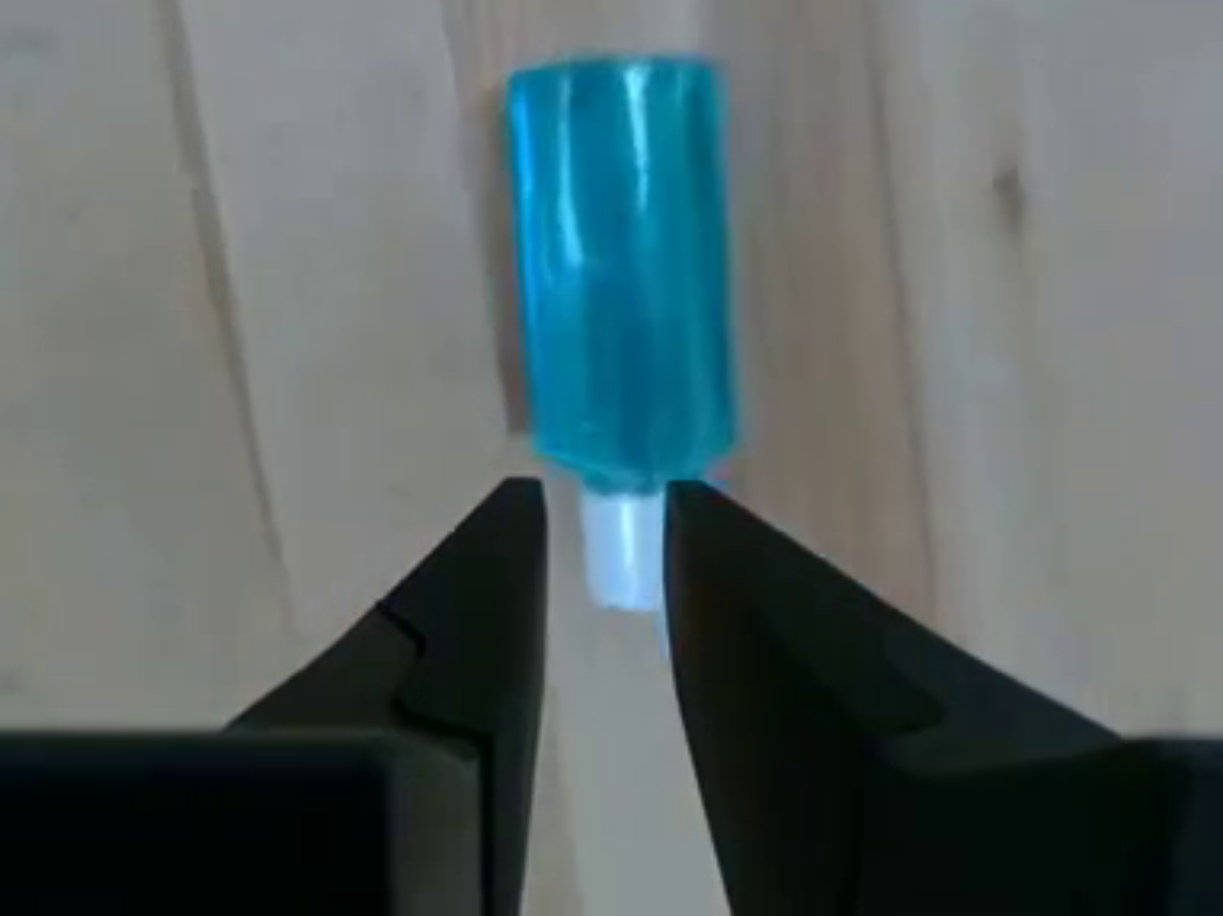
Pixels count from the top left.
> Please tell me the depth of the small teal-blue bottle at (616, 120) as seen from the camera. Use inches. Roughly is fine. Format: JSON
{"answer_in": 7}
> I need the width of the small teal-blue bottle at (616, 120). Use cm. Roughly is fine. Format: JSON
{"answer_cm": 3}
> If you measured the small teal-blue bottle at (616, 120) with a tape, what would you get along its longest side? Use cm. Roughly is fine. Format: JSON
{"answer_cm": 9}
